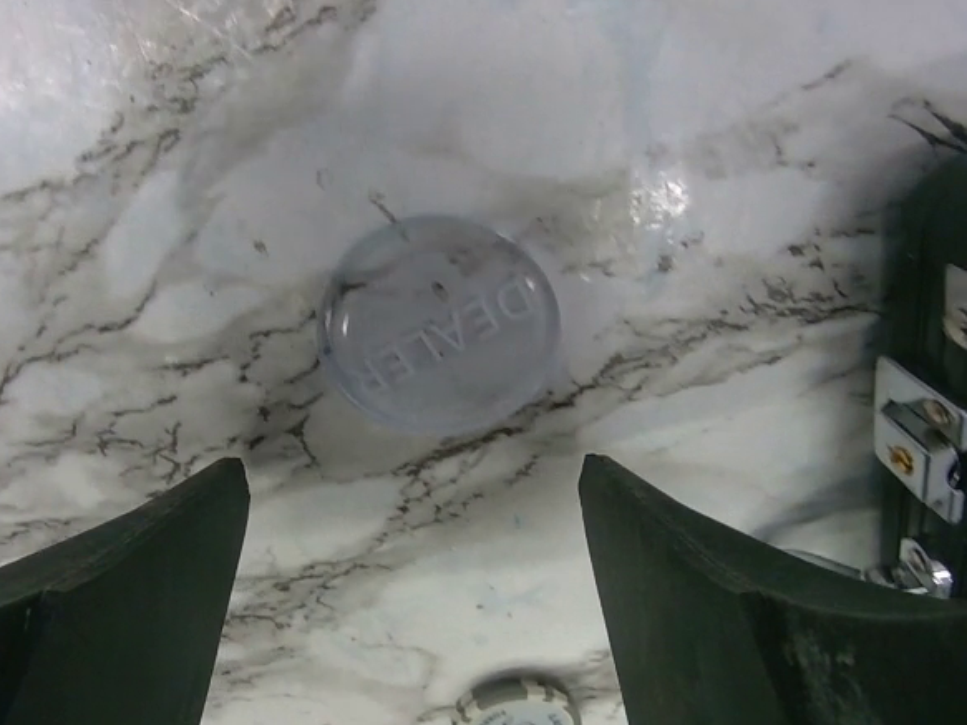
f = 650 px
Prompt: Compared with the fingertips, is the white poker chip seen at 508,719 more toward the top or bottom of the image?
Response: Bottom.

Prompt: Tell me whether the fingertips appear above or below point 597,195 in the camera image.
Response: Below.

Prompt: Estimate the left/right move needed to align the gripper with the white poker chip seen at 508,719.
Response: Right by 2.8 cm.

